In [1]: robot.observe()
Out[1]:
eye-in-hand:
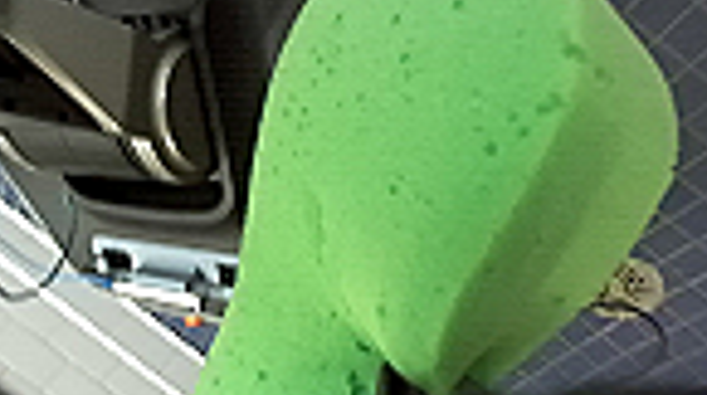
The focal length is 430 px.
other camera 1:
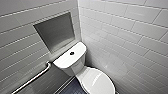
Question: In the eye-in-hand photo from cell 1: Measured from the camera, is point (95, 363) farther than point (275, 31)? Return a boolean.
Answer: true

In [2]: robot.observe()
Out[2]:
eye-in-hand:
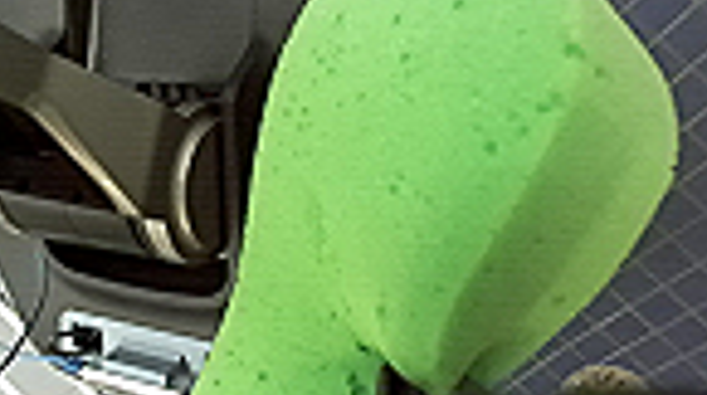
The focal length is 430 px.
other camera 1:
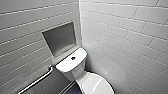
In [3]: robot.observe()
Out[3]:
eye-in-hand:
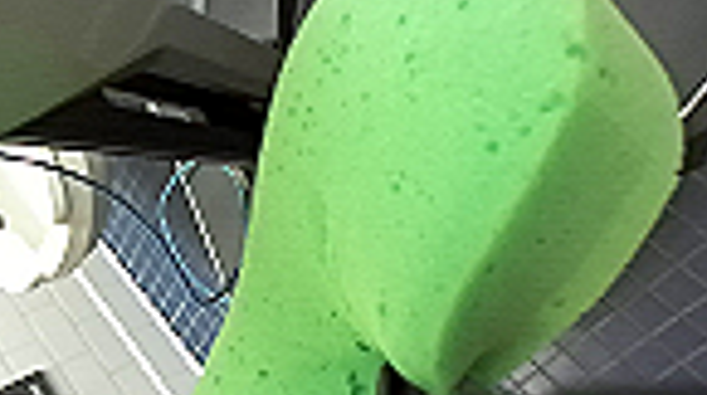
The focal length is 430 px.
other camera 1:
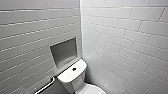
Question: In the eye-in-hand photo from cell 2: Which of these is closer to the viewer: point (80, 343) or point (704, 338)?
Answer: point (80, 343)

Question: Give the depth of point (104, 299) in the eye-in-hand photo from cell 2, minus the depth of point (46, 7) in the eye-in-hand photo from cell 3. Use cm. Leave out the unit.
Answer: 26.6

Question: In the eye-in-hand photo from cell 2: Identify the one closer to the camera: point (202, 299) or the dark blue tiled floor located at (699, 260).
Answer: point (202, 299)

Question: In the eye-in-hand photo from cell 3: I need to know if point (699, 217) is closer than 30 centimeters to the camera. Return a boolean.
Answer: false

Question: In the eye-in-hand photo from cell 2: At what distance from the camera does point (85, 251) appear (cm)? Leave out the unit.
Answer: 41.8

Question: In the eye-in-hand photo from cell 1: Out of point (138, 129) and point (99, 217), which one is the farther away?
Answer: point (99, 217)

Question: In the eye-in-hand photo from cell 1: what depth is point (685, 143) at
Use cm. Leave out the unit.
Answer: 56.9

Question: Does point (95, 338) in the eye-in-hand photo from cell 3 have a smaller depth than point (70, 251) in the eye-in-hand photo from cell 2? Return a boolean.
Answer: false

